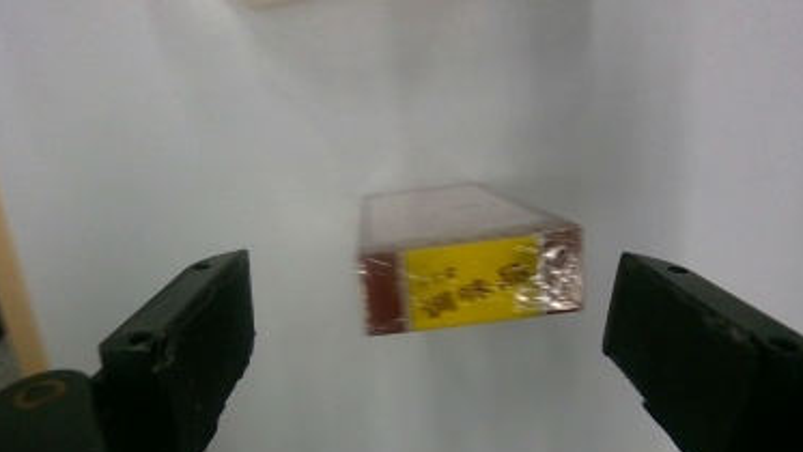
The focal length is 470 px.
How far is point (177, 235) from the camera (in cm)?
24.0
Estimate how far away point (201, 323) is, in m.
0.077
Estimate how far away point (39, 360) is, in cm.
25.2
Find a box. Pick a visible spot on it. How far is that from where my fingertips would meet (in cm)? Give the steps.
Where the fingertips would meet: pixel (419, 285), depth ≈ 11.2 cm
Box: pixel (470, 259), depth ≈ 12.3 cm
Ahead = object depth - fingertip depth = 12.3 - 11.2 = 1.1 cm
Right of the fingertips ≈ 1.4 cm
Down from the fingertips ≈ -0.6 cm
Total distance = sqrt(ahead^2 + right^2 + down^2) = sqrt(1.1^2 + 1.4^2 + (-0.6)^2) = 1.9 cm
